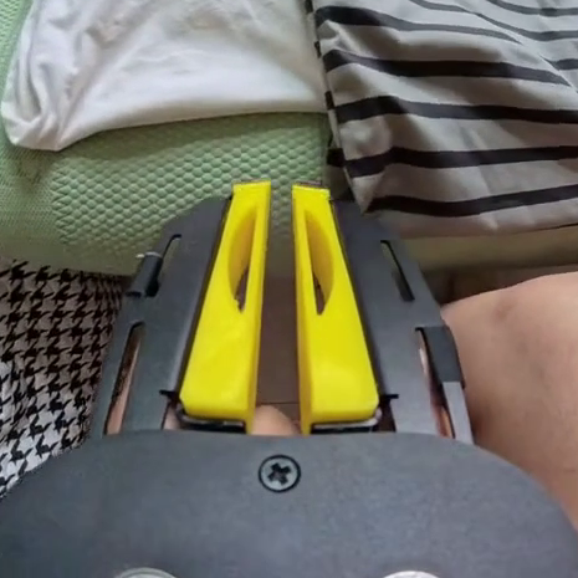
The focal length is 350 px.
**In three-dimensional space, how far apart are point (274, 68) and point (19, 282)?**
roughly 34.1 cm

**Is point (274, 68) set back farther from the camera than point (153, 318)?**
Yes

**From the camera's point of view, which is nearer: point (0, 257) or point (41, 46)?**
Pretty sure it's point (41, 46).

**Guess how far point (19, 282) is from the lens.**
Somewhere near 31.7 cm.

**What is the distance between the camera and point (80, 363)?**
About 43.7 cm.

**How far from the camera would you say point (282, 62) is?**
Estimated at 20.9 cm.

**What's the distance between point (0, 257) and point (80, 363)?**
Estimated: 19.9 cm.

